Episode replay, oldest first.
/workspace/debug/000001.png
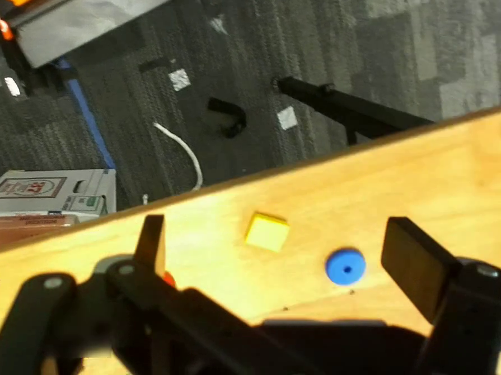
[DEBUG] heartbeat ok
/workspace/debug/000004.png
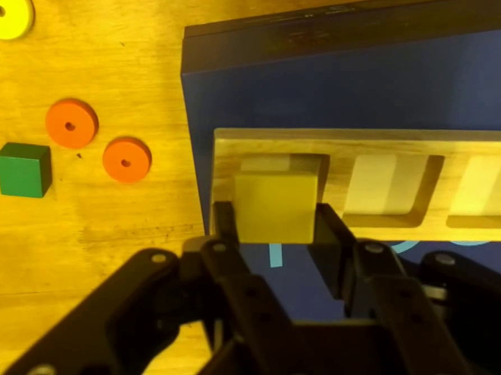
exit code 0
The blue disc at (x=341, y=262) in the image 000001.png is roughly four centimetres across.
